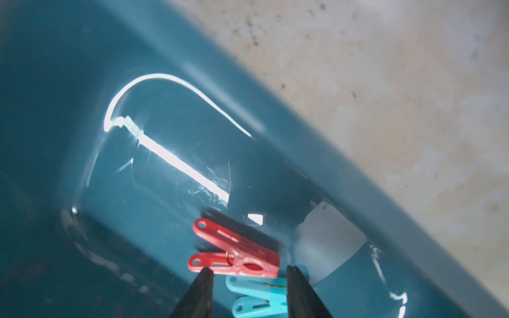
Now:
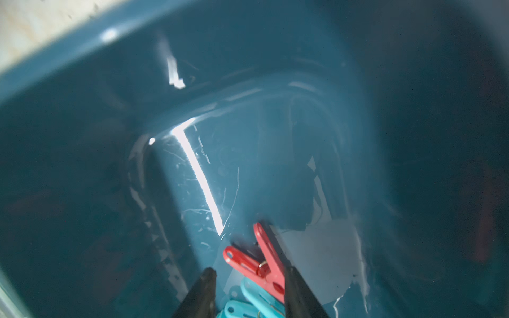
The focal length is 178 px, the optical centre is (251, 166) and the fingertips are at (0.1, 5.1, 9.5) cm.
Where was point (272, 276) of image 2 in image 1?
[243, 257]
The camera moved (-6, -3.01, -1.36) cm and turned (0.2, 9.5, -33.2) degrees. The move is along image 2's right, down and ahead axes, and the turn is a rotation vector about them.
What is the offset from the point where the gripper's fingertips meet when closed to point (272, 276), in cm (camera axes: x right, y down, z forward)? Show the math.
Match in image 1: (243, 257)
Lens distortion: small
Without the rotation = (243, 257) rotated by (-0.2, -9.5, 33.2) degrees = (163, 233)
Disparity in x = 163 − 272 = -109 px
Pixels from centre = 163 − 251 = -88 px
Depth = (focal length × move right − pixels from centre × move ahead) / disparity = (178 × (-6) − (-88) × (-1.36)) / (-109) = (-1068 − 119.68) / (-109) = -1187.68 / (-109) = 10.9 cm
Right of the camera ≈ 1.3 cm
Down from the camera ≈ 6.2 cm
Offset = (right, down, depth) − fingertips = (1.3, 6.2, 10.9) − (0.1, 5.1, 9.5) = (1.2, 1.1, 1.4) cm
Between the fingers? maybe
